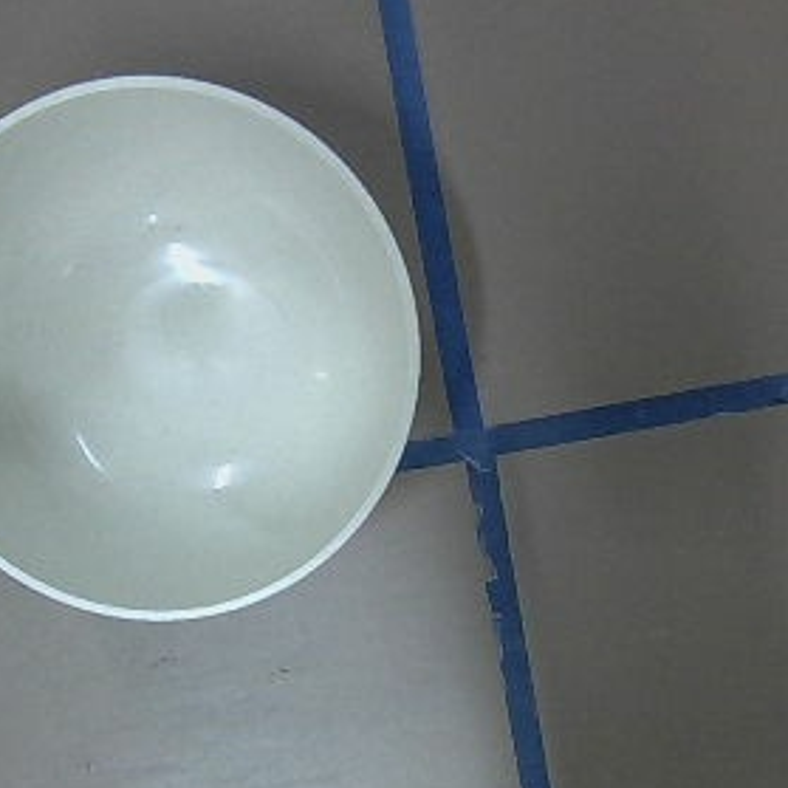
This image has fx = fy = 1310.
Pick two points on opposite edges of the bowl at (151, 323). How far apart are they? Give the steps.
True size ≈ 15.1 cm
Opposite edges: (152, 77), (152, 617)
Apparent size = 617 − 77 = 540 px
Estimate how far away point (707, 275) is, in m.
0.428
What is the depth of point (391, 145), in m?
0.427
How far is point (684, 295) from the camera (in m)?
0.429
